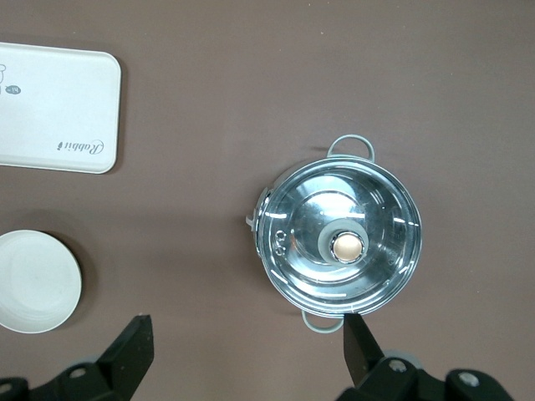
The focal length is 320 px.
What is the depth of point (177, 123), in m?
0.60
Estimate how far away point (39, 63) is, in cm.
58.6
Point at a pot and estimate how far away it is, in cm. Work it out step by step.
Position in the image: (337, 225)
Edges: (295, 167), (383, 305)
Apparent span = √((383 - 295)² + (305 - 167)²) = 164 px
Physical span ≈ 24.5 cm
Depth = focal length × physical span / apparent span = 320 × 24.5 / 164 = 47.8 cm
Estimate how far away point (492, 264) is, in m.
0.61
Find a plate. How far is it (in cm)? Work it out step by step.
Position in the image: (39, 271)
Edges: (40, 232), (40, 332)
Apparent span = 332 - 232 = 100 px
Physical span ≈ 19.0 cm
Depth = focal length × physical span / apparent span = 320 × 19.0 / 100 = 60.8 cm
